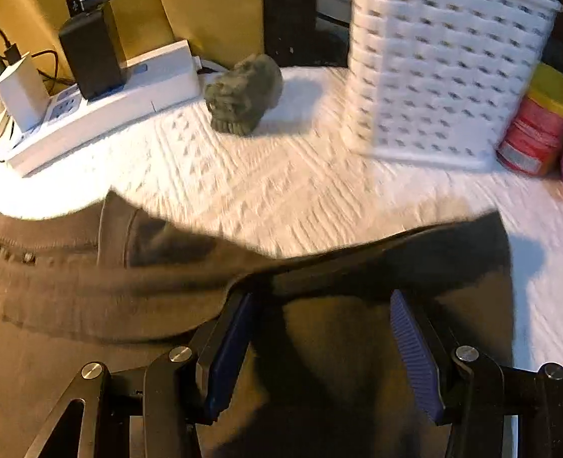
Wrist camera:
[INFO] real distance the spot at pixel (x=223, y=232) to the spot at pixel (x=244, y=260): 23 millimetres
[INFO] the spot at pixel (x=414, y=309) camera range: 95 millimetres
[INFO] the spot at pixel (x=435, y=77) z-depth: 119 millimetres
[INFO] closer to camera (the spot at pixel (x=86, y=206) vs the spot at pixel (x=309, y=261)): the spot at pixel (x=309, y=261)
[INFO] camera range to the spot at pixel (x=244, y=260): 140 millimetres
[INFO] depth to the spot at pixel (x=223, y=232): 156 millimetres
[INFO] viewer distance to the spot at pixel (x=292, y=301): 130 millimetres
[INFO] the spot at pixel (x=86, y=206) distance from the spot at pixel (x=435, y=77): 201 millimetres
